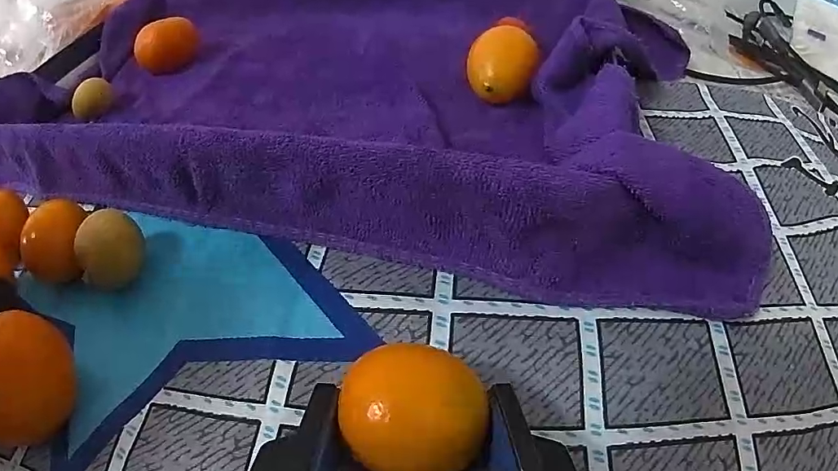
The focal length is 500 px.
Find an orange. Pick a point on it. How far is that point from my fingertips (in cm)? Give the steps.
Where the fingertips would meet: at (417, 410), depth ≈ 12.9 cm
Orange: at (414, 411), depth ≈ 9.9 cm
Forward = object depth − fingertip depth = 9.9 − 12.9 = -3.0 cm
Right of the fingertips ≈ -0.1 cm
Down from the fingertips ≈ -0.8 cm
Total distance = √(forward² + right² + down²) = √((-3.0)² + (-0.1)² + (-0.8)²) = 3.1 cm
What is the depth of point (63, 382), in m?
0.12
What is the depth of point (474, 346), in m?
0.14
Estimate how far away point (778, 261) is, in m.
0.14
